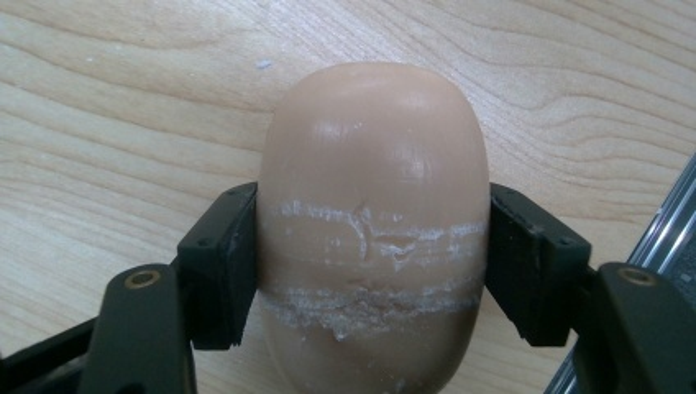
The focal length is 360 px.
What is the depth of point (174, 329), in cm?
5.4
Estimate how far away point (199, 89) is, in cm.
10.9
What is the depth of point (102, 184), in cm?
11.4
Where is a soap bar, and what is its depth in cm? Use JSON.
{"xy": [373, 201], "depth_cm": 7.1}
